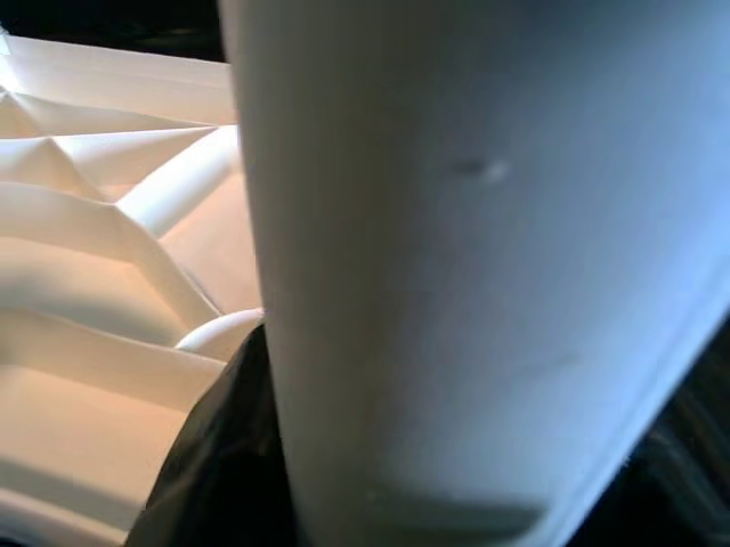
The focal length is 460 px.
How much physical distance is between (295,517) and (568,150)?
57mm

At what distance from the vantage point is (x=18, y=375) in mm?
140

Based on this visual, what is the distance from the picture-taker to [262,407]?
62 millimetres

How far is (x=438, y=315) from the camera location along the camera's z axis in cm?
4.9

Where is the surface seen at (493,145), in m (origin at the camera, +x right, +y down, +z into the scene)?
(0.012, -0.011, 0.041)

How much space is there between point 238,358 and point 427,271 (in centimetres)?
3.7

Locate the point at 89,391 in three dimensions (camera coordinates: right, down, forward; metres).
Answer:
(-0.083, 0.037, 0.138)

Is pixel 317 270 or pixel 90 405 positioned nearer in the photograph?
pixel 317 270

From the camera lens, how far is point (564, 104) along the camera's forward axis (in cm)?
4.0

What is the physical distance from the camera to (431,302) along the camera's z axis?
4.8 cm

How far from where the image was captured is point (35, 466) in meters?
0.119

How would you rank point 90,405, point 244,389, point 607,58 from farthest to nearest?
1. point 90,405
2. point 244,389
3. point 607,58

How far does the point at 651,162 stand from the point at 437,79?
2.2 centimetres

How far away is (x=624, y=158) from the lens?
4.3cm

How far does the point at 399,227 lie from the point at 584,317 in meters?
0.022

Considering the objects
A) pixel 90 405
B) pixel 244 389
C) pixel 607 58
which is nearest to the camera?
pixel 607 58

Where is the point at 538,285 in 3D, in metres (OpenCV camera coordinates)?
(0.018, 0.002, 0.047)

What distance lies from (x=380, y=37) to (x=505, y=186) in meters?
0.018

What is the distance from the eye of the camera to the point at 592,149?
0.137 ft

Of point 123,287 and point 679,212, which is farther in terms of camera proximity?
point 123,287

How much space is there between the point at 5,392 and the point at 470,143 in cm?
15.6

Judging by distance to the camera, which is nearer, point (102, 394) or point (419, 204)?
point (419, 204)

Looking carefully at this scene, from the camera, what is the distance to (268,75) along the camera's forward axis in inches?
1.91
